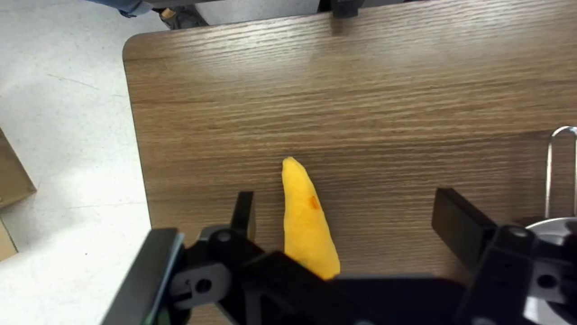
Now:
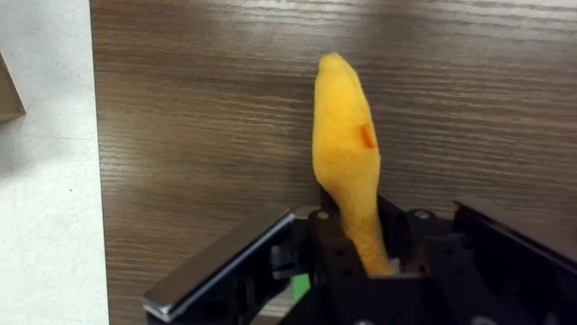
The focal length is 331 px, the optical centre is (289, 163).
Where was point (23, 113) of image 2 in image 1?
[34, 190]
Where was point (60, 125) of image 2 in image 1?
[69, 196]
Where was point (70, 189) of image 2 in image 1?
[85, 253]
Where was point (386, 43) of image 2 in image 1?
[325, 165]
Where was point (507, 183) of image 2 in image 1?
[411, 234]
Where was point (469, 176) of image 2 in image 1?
[389, 233]
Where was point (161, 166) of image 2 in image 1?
hidden
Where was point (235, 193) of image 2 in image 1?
hidden
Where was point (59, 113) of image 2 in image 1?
[67, 186]
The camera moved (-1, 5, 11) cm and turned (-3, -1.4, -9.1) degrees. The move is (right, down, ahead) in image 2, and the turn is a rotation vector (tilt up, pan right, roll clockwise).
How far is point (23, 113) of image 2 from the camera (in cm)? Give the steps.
In image 1: (34, 190)
Lens distortion: small
Corrected for the turn = (34, 190) rotated by (3, 1.4, 9.1) degrees = (47, 133)
Disparity in x = 47 − 23 = 24 px
Pixels from centre = 47 − 289 = -242 px
Depth = (focal length × move right − pixels from centre × move ahead) ÷ disparity = (331 × (-1) − (-242) × 11) ÷ 24 = (-331 − (-2662)) ÷ 24 = 2331 ÷ 24 = 97.1 cm
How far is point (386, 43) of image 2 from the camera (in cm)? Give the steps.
In image 1: (325, 165)
Lens distortion: small
Corrected for the turn = (325, 165) rotated by (3, 1.4, 9.1) degrees = (334, 154)
Disparity in y = 154 − 43 = 111 px
Pixels from centre = 154 − 163 = -9 px
Depth = (focal length × move down − pixels from centre × move ahead) ÷ disparity = (331 × 5 − (-9) × 11) ÷ 111 = (1655 − (-99)) ÷ 111 = 1754 ÷ 111 = 15.8 cm
